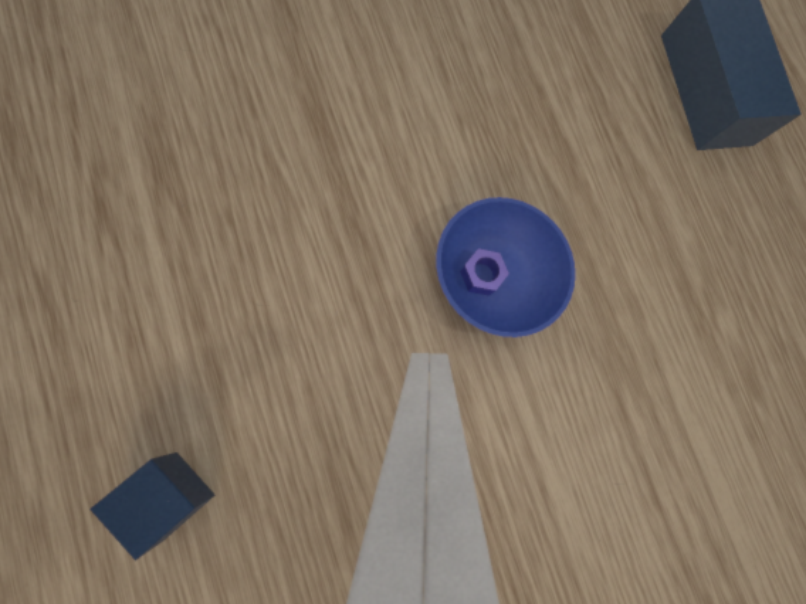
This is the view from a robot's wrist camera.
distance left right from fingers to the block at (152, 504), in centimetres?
left 13.2 cm
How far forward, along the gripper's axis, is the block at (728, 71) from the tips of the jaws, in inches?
9.1 in
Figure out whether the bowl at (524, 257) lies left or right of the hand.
right
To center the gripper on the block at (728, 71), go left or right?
right
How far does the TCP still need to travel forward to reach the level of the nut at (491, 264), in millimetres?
133 mm
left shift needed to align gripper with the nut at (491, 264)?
no
